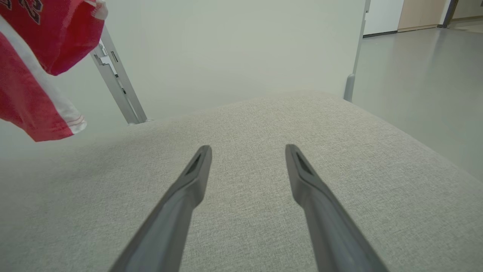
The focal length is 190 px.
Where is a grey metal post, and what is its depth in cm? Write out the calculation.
Location: (116, 82)
Opposite edges: (105, 83), (126, 73)
Size in pixels = √((126 - 105)² + (83 - 73)²) = 23 px
True size ≈ 8.1 cm
Distance from the camera = focal length × true size / size in pixels = 190 × 8.1 / 23 = 66.9 cm
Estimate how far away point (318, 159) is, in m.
0.256
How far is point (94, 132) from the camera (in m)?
0.709
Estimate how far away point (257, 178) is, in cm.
23.9
